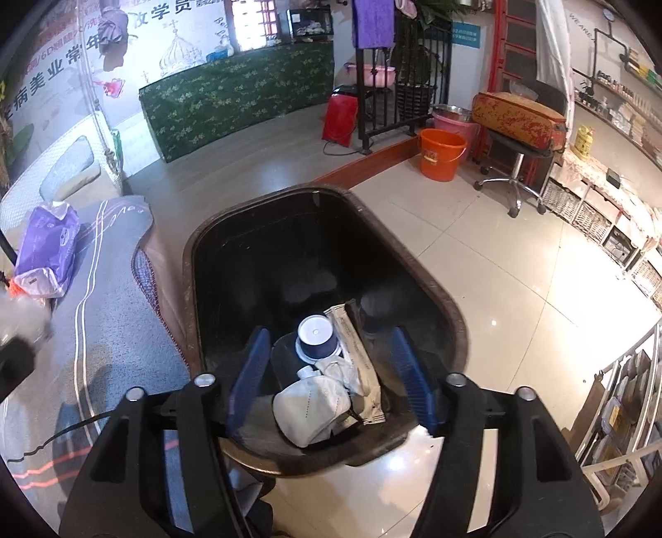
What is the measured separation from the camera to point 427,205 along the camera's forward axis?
1.210 meters

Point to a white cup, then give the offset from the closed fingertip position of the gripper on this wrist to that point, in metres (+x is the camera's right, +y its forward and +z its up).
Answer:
[317, 335], offset (-0.028, 0.303, -0.080)

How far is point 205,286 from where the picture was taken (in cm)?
25.5

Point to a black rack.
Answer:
(393,95)

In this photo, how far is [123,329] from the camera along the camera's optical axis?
14.0 centimetres

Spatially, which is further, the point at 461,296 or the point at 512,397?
the point at 461,296

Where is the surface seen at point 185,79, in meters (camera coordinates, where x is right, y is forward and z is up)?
(-1.136, 1.314, 1.466)

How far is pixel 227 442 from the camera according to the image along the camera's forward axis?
12.0 cm

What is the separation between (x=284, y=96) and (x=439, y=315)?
8.062 ft

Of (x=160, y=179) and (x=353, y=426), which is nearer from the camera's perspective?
(x=353, y=426)

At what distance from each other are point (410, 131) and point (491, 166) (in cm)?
60.4

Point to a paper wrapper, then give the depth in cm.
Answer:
(356, 352), 43.4 cm

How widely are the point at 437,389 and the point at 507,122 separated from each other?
4.473ft

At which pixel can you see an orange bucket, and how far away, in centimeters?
(441, 153), 121.3 centimeters

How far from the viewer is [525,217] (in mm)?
1120

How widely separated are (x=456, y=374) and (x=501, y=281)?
40.37 inches

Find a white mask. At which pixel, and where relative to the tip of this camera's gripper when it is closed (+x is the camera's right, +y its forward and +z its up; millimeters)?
[310, 410], offset (-32, 186, -160)

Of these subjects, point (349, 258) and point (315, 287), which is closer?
point (349, 258)

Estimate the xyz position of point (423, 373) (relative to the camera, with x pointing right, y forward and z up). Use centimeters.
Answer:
(3.2, 7.9, -3.6)

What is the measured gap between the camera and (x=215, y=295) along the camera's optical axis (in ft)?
0.926

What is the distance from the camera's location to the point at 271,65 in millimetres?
1678

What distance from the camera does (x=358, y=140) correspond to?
4.679 ft

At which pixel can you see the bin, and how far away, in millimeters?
[207, 265], 275 millimeters
